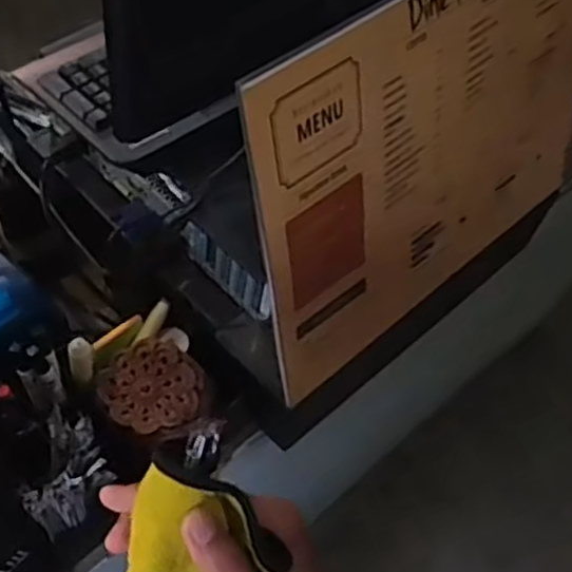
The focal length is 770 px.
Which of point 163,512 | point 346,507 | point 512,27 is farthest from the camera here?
point 346,507

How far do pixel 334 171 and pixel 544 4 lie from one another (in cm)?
27.3

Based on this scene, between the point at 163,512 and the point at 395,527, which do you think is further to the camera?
the point at 395,527

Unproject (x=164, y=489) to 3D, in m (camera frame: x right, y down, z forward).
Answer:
(-0.058, 0.096, 0.356)

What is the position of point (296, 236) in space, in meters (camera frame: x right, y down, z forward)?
(0.007, -0.035, 0.581)

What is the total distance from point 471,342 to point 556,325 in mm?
212

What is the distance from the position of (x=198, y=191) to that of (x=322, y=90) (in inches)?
7.49

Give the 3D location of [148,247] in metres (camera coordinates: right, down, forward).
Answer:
(-0.135, -0.037, 0.753)

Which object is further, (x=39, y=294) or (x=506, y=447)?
(x=506, y=447)

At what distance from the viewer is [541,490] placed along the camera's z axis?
174.8 centimetres

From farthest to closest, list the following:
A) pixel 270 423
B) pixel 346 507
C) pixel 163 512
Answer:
pixel 346 507 > pixel 270 423 > pixel 163 512

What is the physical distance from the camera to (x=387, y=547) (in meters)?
1.630

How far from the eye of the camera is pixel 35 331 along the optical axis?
637mm

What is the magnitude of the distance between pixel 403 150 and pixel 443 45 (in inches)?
3.16

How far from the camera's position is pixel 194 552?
13.85 inches

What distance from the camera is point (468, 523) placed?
5.559 feet

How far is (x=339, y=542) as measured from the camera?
1.618m

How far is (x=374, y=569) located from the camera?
5.274 feet

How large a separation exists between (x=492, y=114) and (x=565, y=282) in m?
1.209

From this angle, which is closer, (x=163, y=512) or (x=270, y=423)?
(x=163, y=512)

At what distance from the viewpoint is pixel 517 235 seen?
2.867 ft

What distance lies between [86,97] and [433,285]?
364 millimetres

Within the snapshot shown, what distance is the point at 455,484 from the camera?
1722 mm
